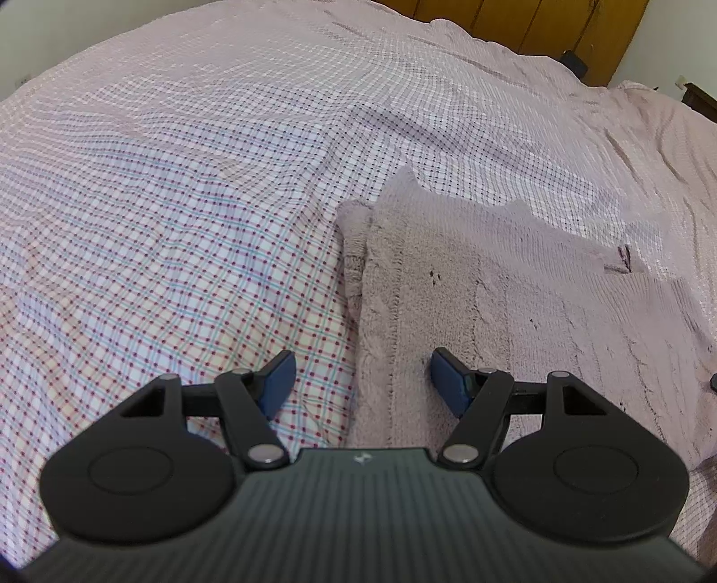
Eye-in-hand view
Depth to the wooden wardrobe located at (515,22), please. I need it in m. Answer in JSON.
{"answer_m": 1.71}
Do you see a pale mauve knit sweater anywhere? Answer in JSON.
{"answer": true}
depth of the surface at (363,135)
I need it in m. Answer in JSON.
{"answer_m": 0.28}
How far apart, point to point, are the checked sheet located at (179,202) and the surface at (449,132)? I need it in m. Answer in JSON.
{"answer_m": 0.27}
